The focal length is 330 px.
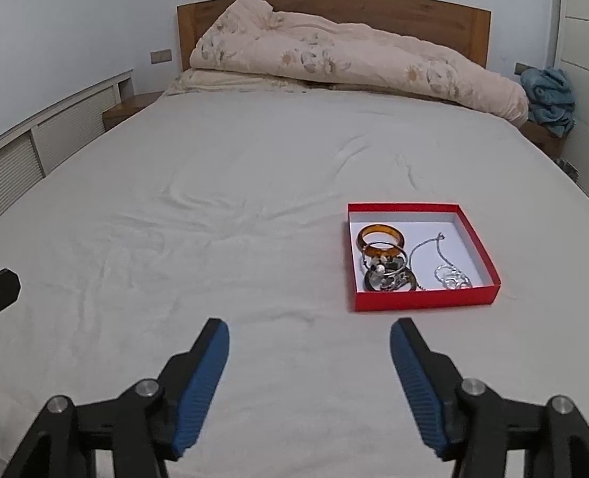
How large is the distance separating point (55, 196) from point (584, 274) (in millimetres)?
1227

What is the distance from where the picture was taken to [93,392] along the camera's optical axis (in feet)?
1.008

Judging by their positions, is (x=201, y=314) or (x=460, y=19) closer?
(x=201, y=314)

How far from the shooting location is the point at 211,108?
118.5 centimetres

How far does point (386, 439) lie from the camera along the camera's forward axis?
0.889 ft

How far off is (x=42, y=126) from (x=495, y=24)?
2.541 m

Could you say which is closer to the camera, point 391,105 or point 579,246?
point 579,246

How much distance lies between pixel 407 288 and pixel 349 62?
1.169 m

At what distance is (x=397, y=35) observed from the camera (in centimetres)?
137.7

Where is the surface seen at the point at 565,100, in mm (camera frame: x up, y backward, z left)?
(736, -1157, -1419)

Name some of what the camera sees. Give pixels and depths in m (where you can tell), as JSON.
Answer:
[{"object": "silver chain necklace", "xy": [448, 274]}, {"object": "shallow red box", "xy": [426, 298], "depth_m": 0.384}]

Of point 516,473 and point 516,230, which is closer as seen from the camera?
point 516,473

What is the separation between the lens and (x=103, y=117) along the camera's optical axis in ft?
5.608

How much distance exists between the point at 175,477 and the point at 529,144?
4.334ft

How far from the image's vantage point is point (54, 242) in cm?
54.4

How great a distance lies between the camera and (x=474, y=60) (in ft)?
4.695

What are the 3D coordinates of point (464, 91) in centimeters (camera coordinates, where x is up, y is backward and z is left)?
(63.7, -115.9, -72.0)

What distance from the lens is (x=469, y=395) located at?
0.222 feet
